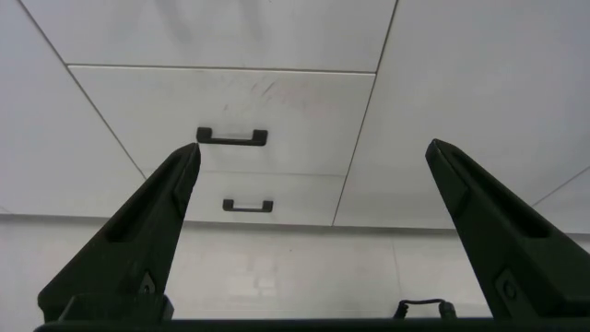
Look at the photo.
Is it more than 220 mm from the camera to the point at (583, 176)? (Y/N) Y.
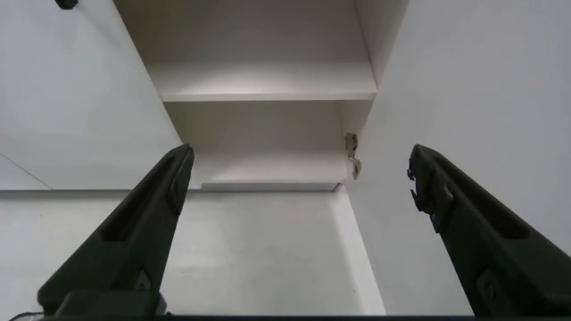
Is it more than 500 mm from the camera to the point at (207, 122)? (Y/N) Y.
